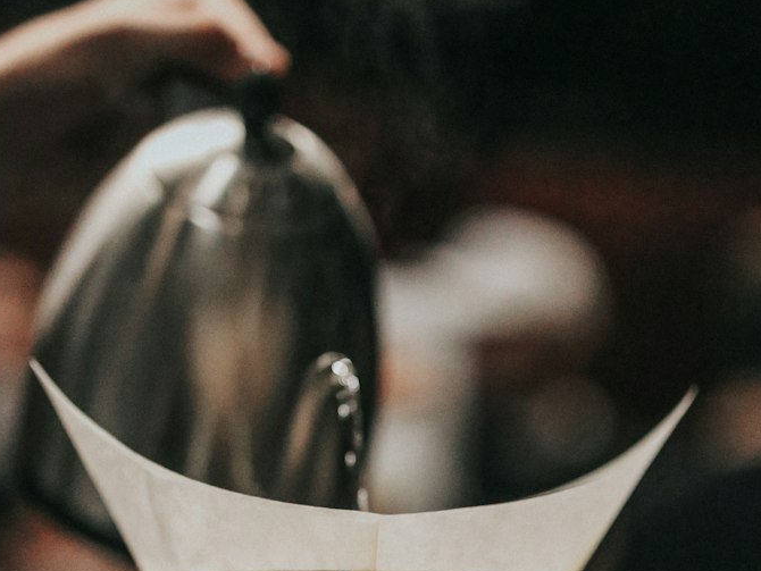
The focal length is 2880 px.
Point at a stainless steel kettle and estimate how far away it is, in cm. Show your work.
Location: (215, 315)
Opposite edges: (116, 543), (273, 80)
Span in the image = √((273 - 116)² + (543 - 80)²) = 489 px
Actual span ≈ 17.8 cm
Depth = focal length · actual span / span in the image = 2880 · 17.8 / 489 = 104.8 cm
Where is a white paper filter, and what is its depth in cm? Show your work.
Location: (334, 535)
Opposite edges: (109, 509), (604, 529)
Span in the image = √((604 - 109)² + (529 - 509)²) = 495 px
Actual span ≈ 14.4 cm
Depth = focal length · actual span / span in the image = 2880 · 14.4 / 495 = 83.8 cm
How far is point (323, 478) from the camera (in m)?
0.963
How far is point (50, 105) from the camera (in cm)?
115.4
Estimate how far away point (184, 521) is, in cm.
83.9
